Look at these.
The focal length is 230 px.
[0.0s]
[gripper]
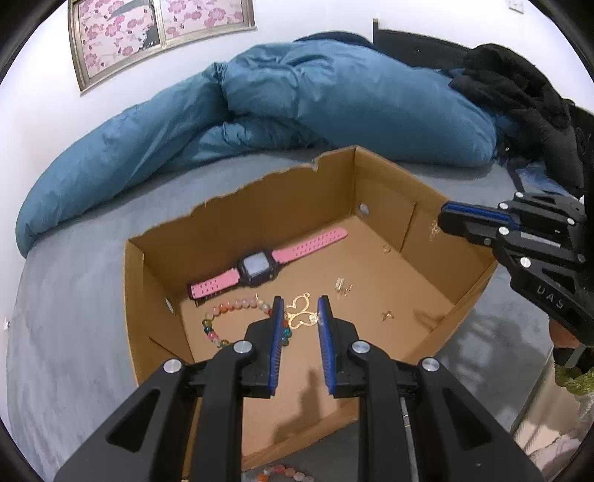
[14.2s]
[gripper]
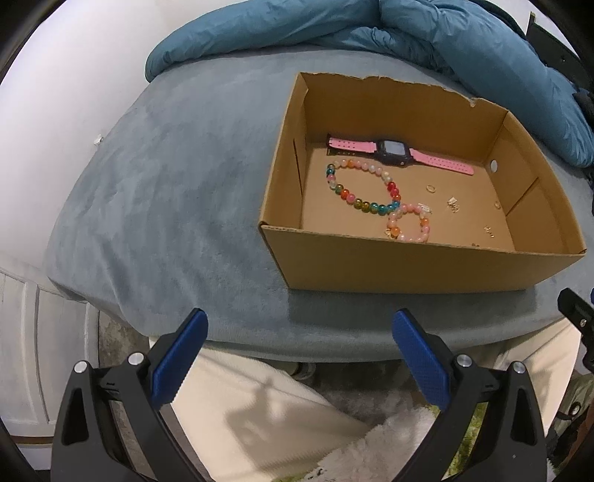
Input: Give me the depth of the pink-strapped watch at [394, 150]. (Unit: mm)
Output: 257 millimetres
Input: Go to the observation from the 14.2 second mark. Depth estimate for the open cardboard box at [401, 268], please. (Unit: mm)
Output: 136 millimetres
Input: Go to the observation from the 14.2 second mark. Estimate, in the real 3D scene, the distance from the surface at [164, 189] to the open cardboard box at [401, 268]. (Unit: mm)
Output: 317 millimetres
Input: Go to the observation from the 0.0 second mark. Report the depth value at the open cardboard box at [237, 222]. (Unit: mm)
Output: 247 millimetres
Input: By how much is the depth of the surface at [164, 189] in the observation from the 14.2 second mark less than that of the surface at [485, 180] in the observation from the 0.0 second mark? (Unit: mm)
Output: 124 millimetres
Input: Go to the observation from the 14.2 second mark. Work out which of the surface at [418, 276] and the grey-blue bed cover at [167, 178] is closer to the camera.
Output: The surface at [418, 276]
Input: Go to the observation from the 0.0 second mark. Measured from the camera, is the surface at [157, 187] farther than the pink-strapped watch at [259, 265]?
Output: Yep
